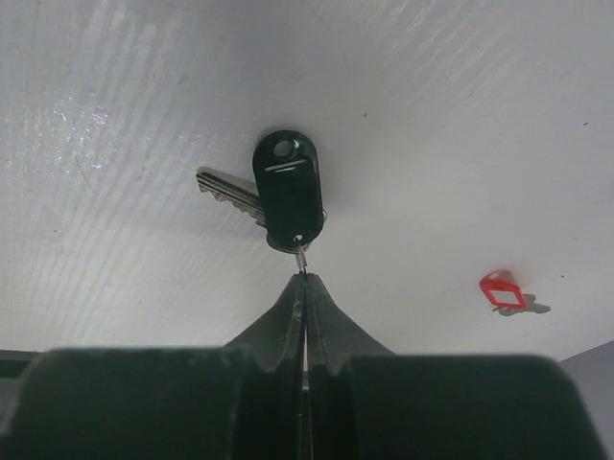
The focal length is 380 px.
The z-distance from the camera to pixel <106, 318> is 19.7 cm.
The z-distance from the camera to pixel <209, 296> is 19.6 cm.
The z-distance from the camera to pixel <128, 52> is 9.7 cm.
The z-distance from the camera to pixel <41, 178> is 12.2 cm.
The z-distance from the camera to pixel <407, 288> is 22.5 cm.
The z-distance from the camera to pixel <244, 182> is 13.8 cm.
